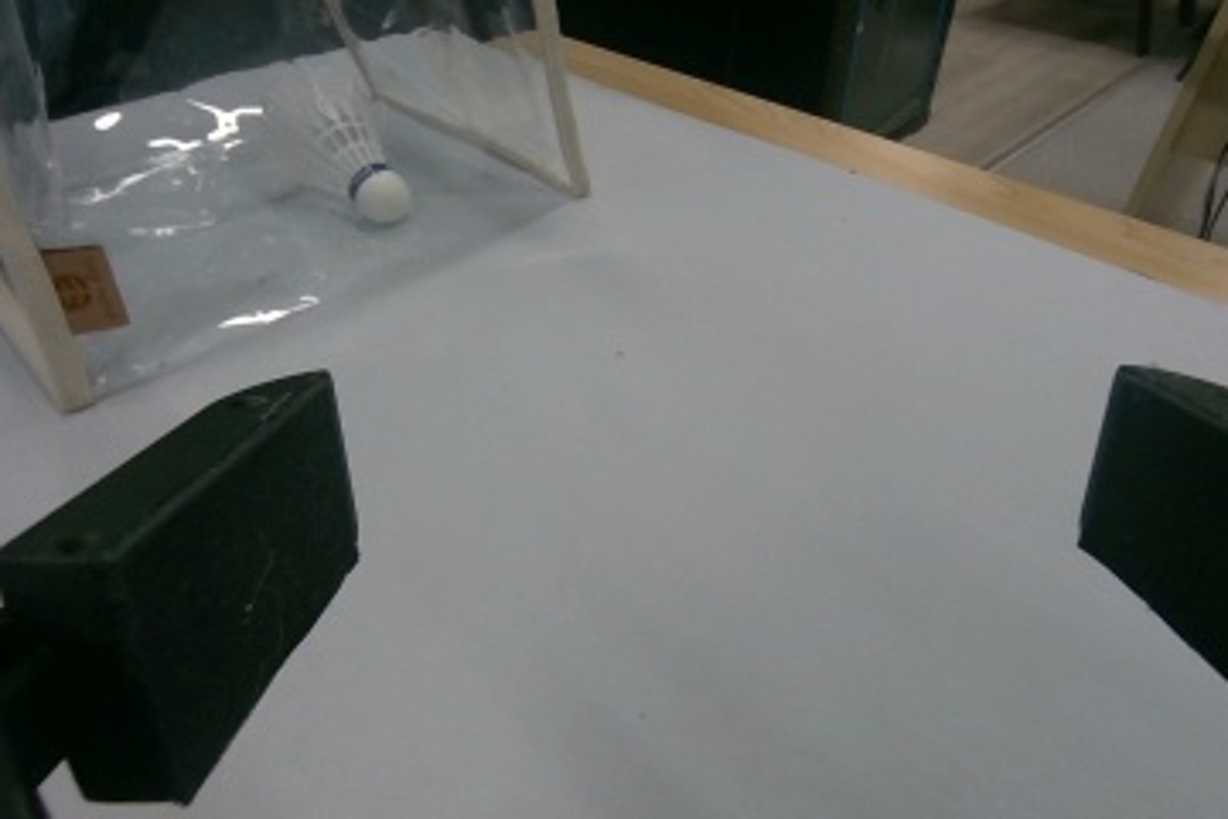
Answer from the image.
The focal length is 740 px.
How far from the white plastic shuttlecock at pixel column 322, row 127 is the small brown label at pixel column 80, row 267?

roughly 139 millimeters

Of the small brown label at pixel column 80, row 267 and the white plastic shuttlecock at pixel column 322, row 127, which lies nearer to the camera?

The small brown label is nearer.

